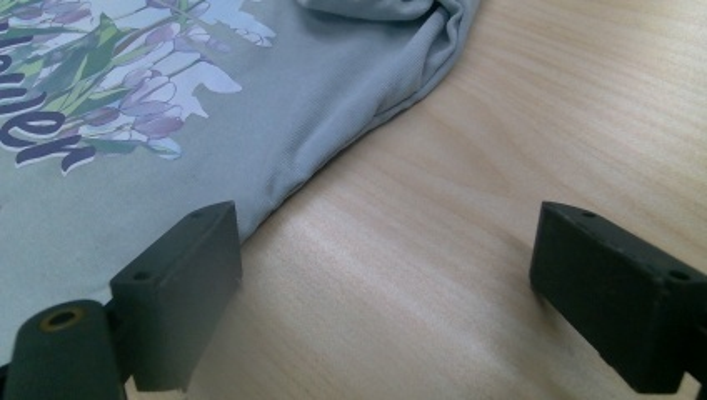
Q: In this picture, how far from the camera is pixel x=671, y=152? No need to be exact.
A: 12 cm
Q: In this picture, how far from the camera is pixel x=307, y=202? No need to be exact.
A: 11 cm
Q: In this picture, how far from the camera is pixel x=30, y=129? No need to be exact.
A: 13 cm
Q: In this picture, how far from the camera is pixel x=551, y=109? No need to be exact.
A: 13 cm
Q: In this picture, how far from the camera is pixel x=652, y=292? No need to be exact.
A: 6 cm
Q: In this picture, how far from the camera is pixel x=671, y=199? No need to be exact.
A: 11 cm
